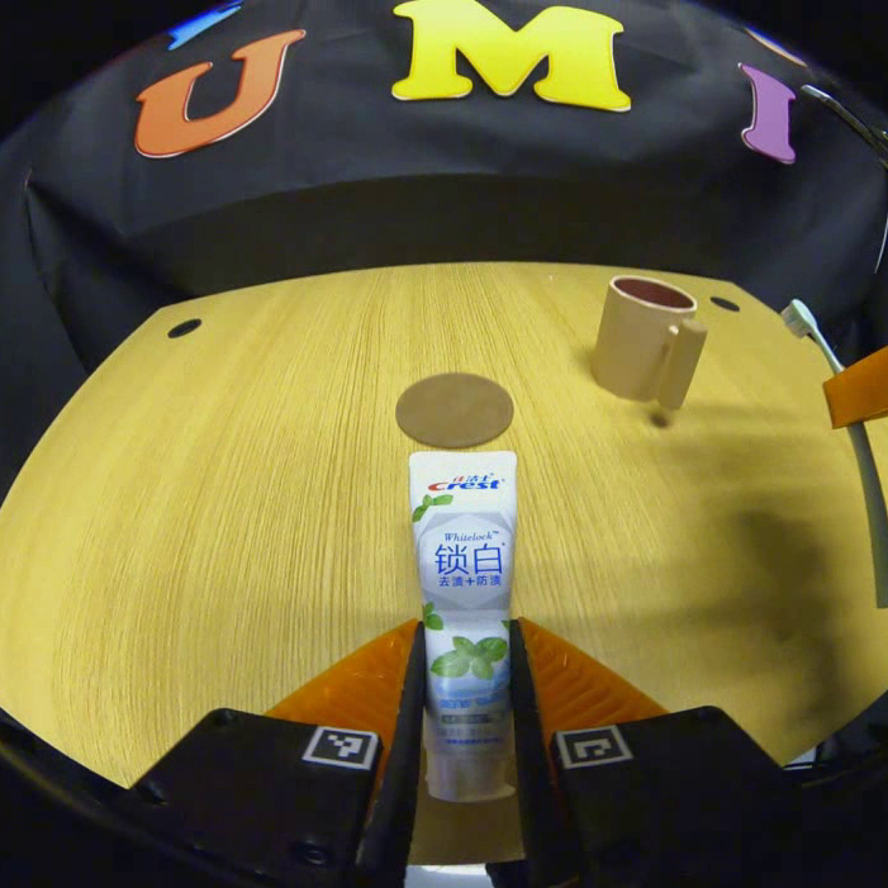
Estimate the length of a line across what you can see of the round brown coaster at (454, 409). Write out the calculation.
Real size ≈ 8.4 cm
Opposite edges: (395, 411), (513, 411)
Size in pixels = 513 - 395 = 118 px
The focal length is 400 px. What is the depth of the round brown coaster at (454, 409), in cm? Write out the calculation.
Distance = focal length * real size / size in pixels = 400 * 8.4 / 118 = 28.5 cm
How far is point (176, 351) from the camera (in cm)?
35.6
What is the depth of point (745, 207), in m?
0.449
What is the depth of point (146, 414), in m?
0.276
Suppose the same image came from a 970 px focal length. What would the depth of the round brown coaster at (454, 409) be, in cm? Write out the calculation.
Distance = focal length * real size / size in pixels = 970 * 8.4 / 118 = 69.1 cm
